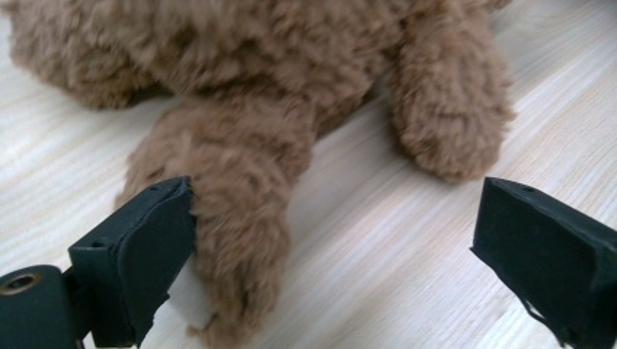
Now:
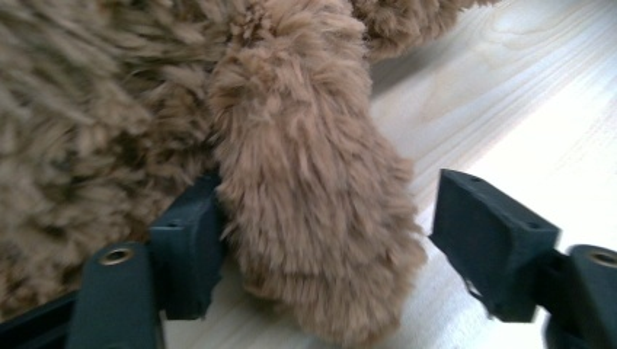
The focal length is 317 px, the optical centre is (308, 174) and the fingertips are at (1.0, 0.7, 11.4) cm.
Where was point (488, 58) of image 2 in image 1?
[523, 33]
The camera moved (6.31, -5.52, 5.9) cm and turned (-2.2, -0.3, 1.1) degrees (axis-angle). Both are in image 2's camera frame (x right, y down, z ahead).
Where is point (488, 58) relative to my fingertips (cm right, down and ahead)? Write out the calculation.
In image 1: (523, 33)
Lens distortion: small
With the camera's turn undone = (523, 33) rotated by (2.2, 0.3, -1.1) degrees = (526, 13)
Disparity in y = 13 - 58 = -45 px
Pixels from centre = 13 - 174 = -161 px
Depth = (focal length · move down - pixels from centre · move ahead) / disparity = (317 · (-5.52) - (-161) · 5.9) / (-45) = (-1749.84 - (-949.9)) / (-45) = -799.94 / (-45) = 17.8 cm
Right of the camera = (x - centre x) · depth / focal length = (488 - 308) · 17.8 / 317 = 10.1 cm
Down from the camera = (y - centre y) · depth / focal length = (58 - 174) · 17.8 / 317 = -6.5 cm
Offset = (right, down, depth) - fingertips = (10.1, -6.5, 17.8) - (1.0, 0.7, 11.4) = (9.1, -7.2, 6.4) cm
Between the fingers? no
